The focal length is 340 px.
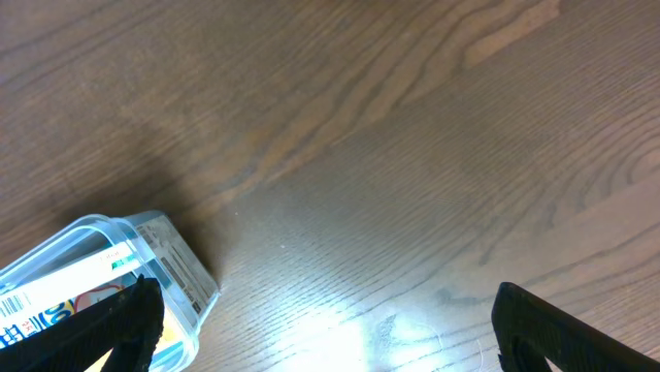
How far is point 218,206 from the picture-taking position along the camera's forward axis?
0.33 metres

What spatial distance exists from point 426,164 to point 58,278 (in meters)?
0.33

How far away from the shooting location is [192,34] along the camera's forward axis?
31.4cm

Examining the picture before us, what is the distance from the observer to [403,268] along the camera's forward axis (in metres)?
0.34

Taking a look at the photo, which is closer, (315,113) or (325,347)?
(315,113)

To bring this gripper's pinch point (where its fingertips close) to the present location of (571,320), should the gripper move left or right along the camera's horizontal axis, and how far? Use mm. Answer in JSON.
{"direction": "right", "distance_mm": 53}

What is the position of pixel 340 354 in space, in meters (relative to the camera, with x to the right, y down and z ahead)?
(0.015, 0.177, 0.347)

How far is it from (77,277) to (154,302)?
0.22 m

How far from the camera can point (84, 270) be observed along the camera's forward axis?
256 millimetres

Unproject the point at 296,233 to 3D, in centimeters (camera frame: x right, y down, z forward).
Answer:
(-3.0, 4.8, 33.3)

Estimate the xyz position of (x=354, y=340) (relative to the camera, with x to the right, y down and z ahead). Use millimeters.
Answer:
(28, 161, 345)

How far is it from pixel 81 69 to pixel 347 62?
0.25 metres

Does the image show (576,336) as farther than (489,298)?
No

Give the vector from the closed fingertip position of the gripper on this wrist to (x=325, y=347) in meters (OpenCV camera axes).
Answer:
(-0.001, 0.134, 0.251)

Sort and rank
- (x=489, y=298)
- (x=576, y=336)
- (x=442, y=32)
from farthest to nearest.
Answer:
(x=489, y=298) → (x=442, y=32) → (x=576, y=336)

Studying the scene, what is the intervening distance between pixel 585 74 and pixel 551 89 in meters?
0.03

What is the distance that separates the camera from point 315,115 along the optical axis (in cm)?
32.1

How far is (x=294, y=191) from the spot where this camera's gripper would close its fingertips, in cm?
23.8

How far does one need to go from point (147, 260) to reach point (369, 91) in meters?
0.24

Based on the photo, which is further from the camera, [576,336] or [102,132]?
[102,132]

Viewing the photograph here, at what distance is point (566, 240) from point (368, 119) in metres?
0.23

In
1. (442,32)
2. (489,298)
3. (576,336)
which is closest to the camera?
(576,336)

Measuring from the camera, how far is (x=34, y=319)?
30.8 centimetres

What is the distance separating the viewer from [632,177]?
1.070 ft

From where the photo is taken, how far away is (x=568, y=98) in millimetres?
318

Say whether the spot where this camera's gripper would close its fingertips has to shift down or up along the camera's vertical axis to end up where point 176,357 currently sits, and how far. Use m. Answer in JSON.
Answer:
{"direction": "down", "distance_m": 0.103}

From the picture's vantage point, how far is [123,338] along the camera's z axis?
0.08 m
